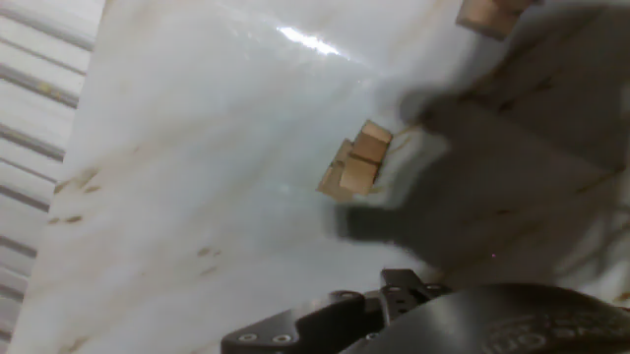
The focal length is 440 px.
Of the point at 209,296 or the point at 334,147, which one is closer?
the point at 334,147

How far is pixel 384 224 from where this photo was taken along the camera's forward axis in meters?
0.34

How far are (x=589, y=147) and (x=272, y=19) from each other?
0.789 ft

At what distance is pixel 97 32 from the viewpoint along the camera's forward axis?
0.32 meters

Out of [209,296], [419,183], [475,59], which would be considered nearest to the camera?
[475,59]

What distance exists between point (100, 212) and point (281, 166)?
149mm

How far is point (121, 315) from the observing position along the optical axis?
0.37 meters

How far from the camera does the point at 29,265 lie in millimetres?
370

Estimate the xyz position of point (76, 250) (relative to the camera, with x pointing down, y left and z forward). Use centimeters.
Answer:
(5.8, 19.8, 36.2)

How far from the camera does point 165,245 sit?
0.35 m

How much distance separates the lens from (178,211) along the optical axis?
348 millimetres

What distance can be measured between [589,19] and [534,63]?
0.04 m

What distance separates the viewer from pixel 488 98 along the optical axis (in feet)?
1.03

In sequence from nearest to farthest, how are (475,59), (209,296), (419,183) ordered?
(475,59) → (419,183) → (209,296)

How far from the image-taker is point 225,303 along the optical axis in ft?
1.19

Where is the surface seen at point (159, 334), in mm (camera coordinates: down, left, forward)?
(131, 135, 374)

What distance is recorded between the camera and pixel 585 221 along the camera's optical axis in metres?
0.33

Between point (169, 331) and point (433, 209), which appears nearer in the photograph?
point (433, 209)

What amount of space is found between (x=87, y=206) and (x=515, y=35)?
13.41 inches

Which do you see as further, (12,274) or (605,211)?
(12,274)

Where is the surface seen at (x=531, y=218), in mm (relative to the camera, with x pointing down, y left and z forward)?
(30, -155, 331)

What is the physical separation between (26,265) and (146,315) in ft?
0.35

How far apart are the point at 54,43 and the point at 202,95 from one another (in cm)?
11.3
